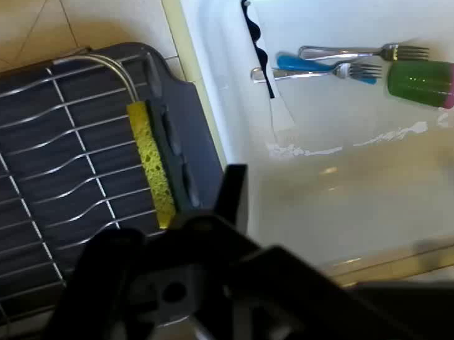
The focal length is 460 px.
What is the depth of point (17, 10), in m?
0.525
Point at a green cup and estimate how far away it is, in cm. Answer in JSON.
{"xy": [423, 82], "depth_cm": 63.1}
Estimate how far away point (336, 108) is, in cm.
66.3
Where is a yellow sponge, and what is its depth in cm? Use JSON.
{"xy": [136, 108], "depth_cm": 40.5}
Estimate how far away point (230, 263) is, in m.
0.095
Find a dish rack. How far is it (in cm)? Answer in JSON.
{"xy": [12, 170], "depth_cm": 49.9}
